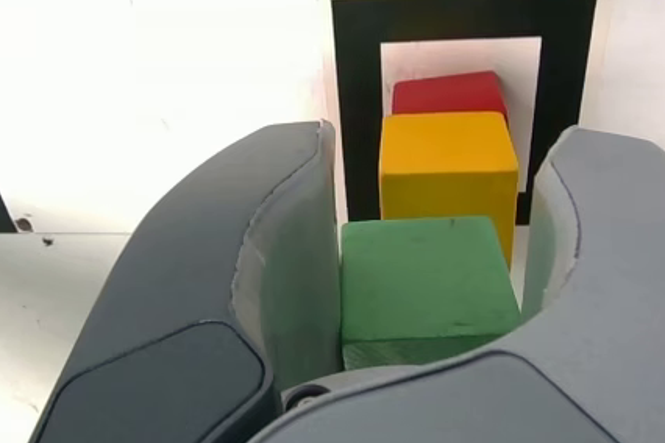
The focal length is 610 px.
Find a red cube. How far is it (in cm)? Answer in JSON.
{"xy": [448, 92], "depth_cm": 23.1}
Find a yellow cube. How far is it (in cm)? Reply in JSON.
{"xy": [448, 164], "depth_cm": 18.1}
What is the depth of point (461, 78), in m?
0.239
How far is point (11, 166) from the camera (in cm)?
28.8
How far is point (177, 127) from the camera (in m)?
0.267
